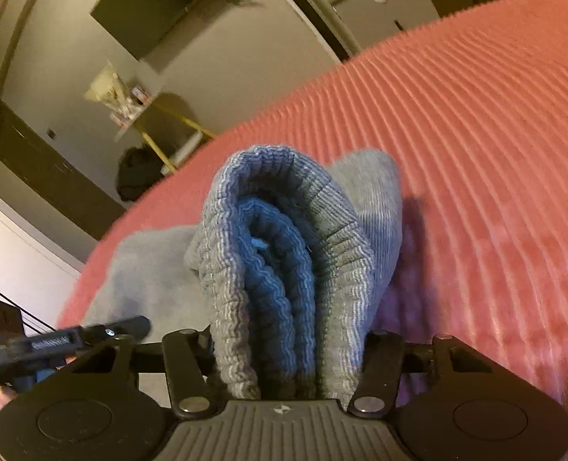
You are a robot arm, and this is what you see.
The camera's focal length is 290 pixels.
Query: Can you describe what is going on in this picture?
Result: A black gripper is holding a bunched-up piece of grey and blue fabric over a reddish-pink ribbed cover. The view is tilted, and a pale wall and a small table with things on it can be seen in the background.
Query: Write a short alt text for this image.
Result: A black gripper pinches folded grey and blue fabric above a ribbed reddish-pink cover.
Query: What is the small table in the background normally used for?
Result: It is normally used for keeping small items, such as a lamp or a book, within easy reach.
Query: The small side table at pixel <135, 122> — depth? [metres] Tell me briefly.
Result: The range from the camera to the small side table at pixel <135, 122> is 1.681 m.
